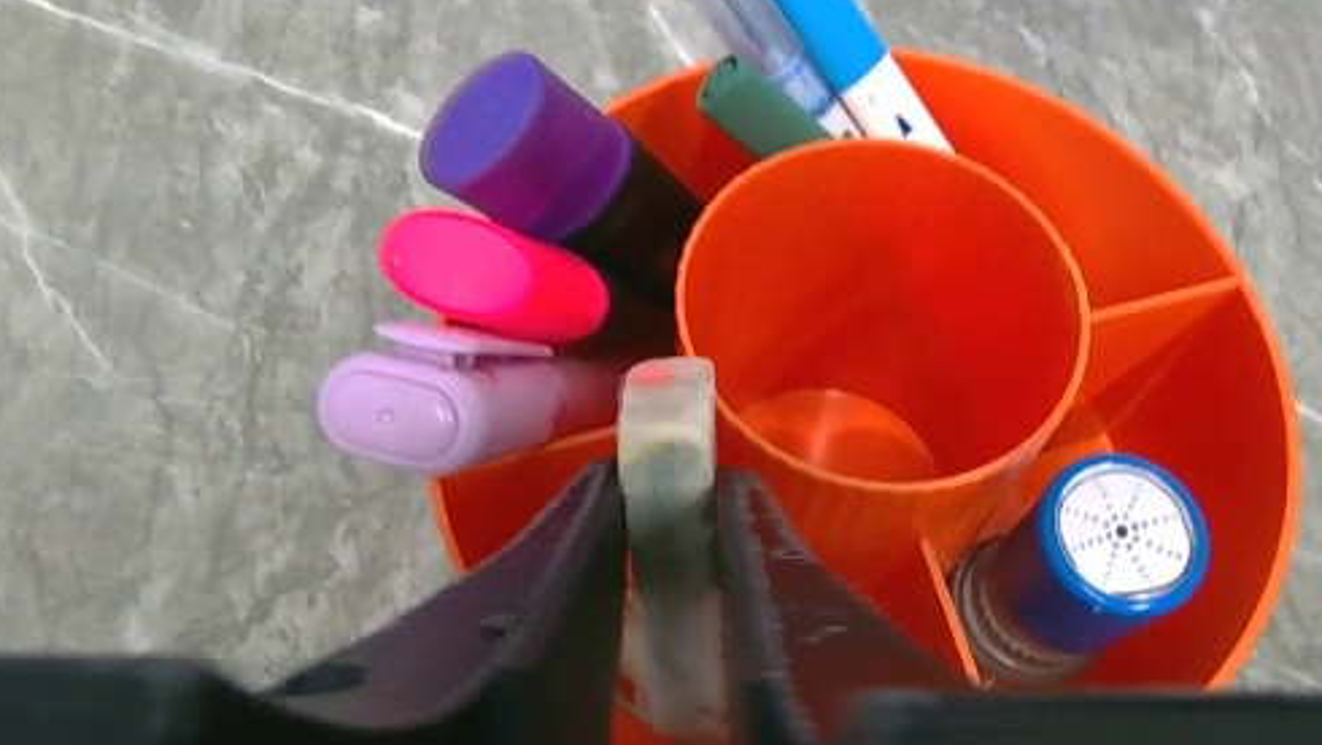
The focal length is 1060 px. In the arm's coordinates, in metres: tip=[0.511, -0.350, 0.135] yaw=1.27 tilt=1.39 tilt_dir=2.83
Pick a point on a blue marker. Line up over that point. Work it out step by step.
Blue marker: pixel (853, 58)
Where the gripper would land: (672, 488)
Error right in the picture: about 0.031 m
Error up in the picture: about 0.088 m
Picture right, in the arm's axes = (cos(yaw), sin(yaw)) = (cos(1.27), sin(1.27)) = (0.296, 0.955)
Picture up, in the arm's axes = (-sin(yaw), cos(yaw)) = (-0.955, 0.296)
Move = error right * picture right + error up * picture up = 0.031 * (0.296, 0.955) + 0.088 * (-0.955, 0.296) = (-0.075, 0.056) m
Target = tip + move = (0.511, -0.350) + (-0.075, 0.056) = (0.436, -0.294) m
Distance to move = sqrt((-0.075)^2 + 0.056^2) = 0.094 m
Lined up before moving (within 0.02 m)? 0.094 >= 0.02, so no
